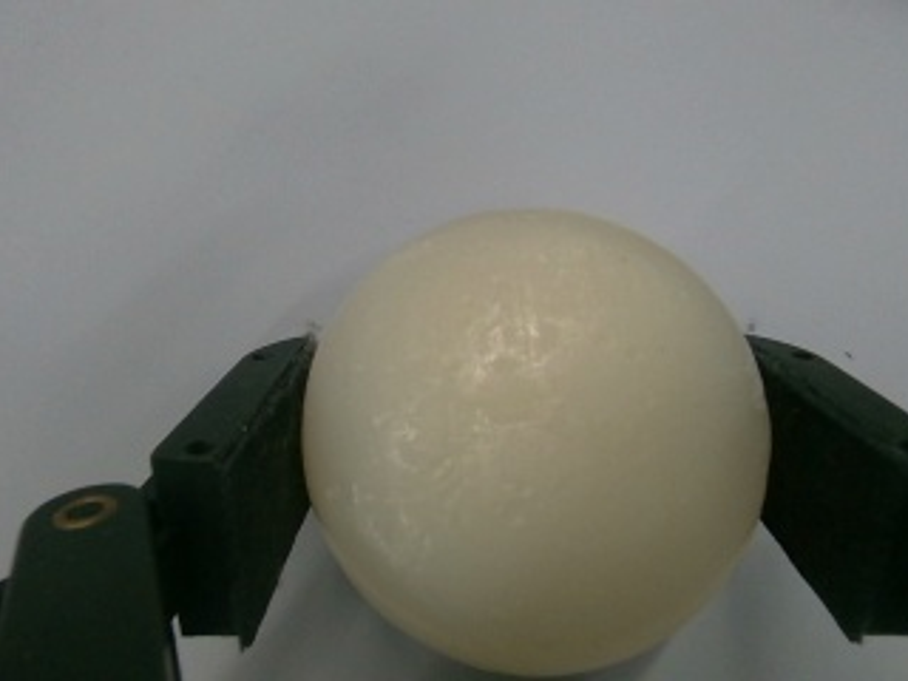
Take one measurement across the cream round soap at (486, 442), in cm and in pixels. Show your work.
Real span ≈ 6.0 cm
Opposite edges: (305, 442), (767, 442)
Apparent span = 767 − 305 = 462 px
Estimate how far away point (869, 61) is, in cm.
14.9
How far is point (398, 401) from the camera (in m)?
0.075
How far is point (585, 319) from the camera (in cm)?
7.5
